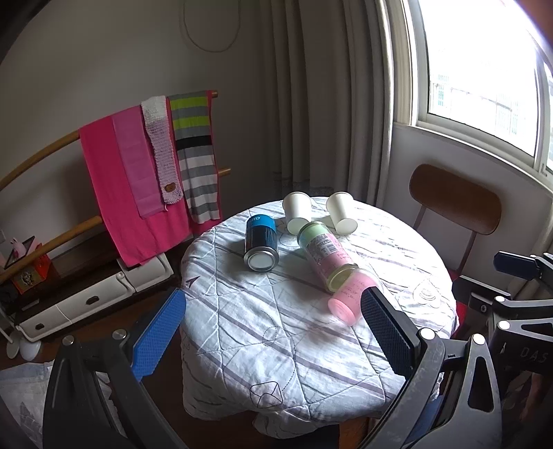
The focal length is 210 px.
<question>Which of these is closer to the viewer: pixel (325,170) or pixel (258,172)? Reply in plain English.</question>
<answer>Pretty sure it's pixel (325,170).</answer>
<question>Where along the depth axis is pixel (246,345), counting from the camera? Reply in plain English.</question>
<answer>Pixel (246,345) sits about 27.0cm away.</answer>
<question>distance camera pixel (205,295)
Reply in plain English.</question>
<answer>Looks like 35.2cm.</answer>
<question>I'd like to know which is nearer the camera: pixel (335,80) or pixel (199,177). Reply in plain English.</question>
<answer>That's pixel (335,80).</answer>
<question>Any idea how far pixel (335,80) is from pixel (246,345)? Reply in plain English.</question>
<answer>About 111.6cm.</answer>
